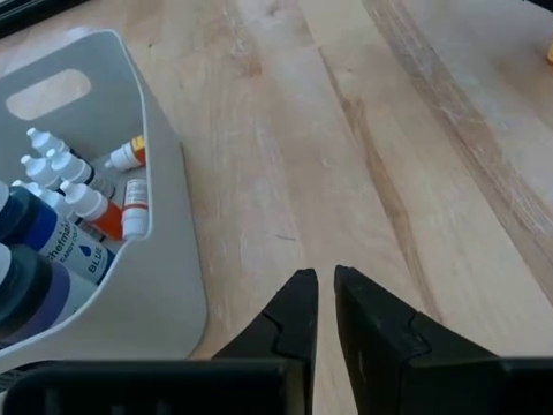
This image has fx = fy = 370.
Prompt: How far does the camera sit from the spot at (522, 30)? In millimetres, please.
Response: It's 244mm away.

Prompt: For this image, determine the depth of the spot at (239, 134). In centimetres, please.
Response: I'd estimate 27.0cm.

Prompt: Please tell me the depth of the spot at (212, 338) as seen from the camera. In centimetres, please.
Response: It's about 19.2cm away.

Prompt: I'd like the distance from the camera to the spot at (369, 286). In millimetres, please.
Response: The depth is 89mm.

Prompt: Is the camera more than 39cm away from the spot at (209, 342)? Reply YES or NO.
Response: NO

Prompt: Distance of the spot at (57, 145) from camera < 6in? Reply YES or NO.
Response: NO

